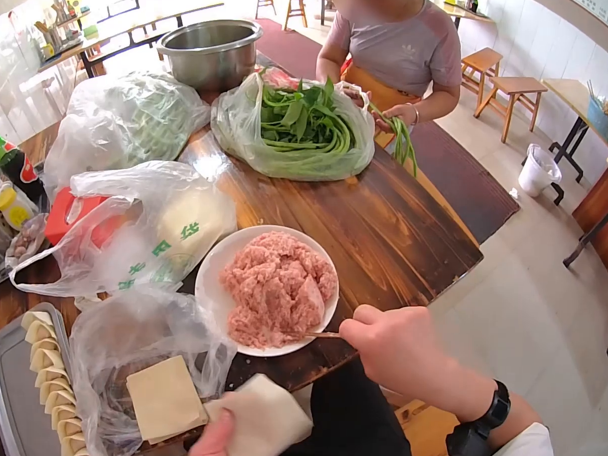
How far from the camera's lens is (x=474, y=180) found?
1.842 meters

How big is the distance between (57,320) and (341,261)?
0.472 meters

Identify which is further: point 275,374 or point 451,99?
point 451,99

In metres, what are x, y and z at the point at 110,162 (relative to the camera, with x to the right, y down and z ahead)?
(-0.358, -0.129, 0.486)

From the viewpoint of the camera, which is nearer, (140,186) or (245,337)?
(140,186)

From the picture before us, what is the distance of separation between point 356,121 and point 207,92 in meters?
0.456

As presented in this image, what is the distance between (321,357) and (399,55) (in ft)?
2.830

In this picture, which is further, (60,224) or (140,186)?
(60,224)

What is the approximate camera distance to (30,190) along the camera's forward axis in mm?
526

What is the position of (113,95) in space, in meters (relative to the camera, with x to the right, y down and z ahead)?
(-0.456, -0.342, 0.605)

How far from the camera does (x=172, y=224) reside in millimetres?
331

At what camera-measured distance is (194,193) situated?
1.128ft

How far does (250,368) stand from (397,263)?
0.930 ft

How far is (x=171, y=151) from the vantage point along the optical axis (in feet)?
1.964

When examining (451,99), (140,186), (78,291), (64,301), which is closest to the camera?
(140,186)

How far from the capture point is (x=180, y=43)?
74.9 centimetres

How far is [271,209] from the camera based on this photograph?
53.6 centimetres

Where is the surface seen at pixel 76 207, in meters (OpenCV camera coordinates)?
(-0.404, -0.043, 0.441)

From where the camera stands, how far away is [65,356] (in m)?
0.324

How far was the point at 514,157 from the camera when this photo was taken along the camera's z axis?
1.996 m

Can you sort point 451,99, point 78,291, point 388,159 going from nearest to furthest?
point 78,291, point 388,159, point 451,99

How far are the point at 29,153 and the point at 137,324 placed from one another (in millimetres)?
780

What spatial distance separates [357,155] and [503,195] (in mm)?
1711
